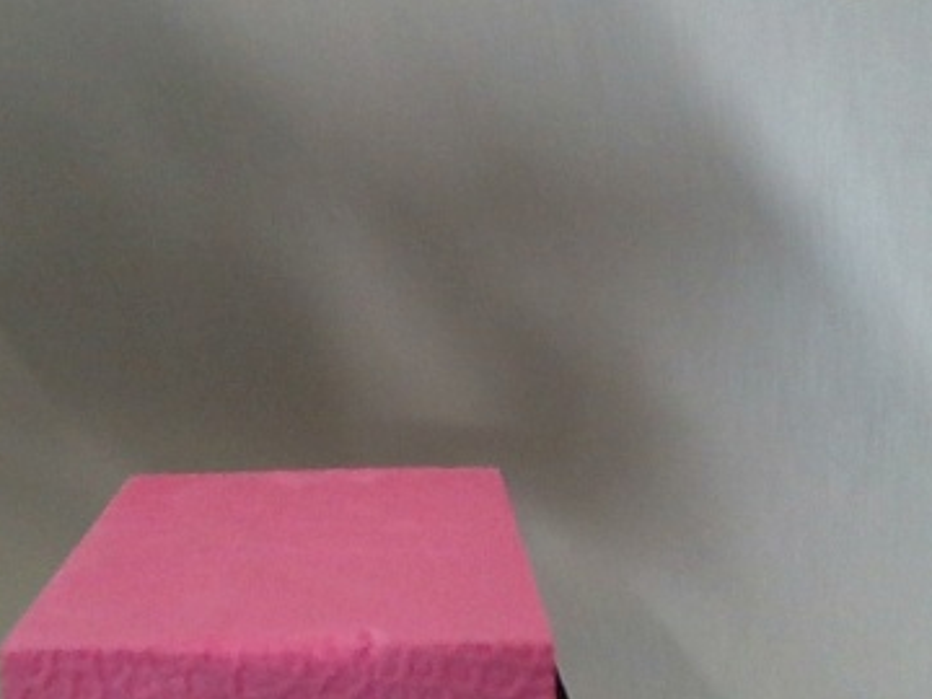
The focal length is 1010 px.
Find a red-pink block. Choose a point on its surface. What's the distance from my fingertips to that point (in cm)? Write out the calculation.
Where the fingertips would meet: pixel (310, 656), depth ≈ 16.4 cm
Red-pink block: pixel (280, 676), depth ≈ 10.5 cm
Forward = object depth - fingertip depth = 10.5 - 16.4 = -5.9 cm
Right of the fingertips ≈ 0.1 cm
Down from the fingertips ≈ -1.9 cm
Distance = sqrt(forward^2 + right^2 + down^2) = sqrt((-5.9)^2 + 0.1^2 + (-1.9)^2) = 6.2 cm
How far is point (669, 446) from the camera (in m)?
0.203
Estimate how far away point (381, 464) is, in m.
0.218
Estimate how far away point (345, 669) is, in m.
0.105
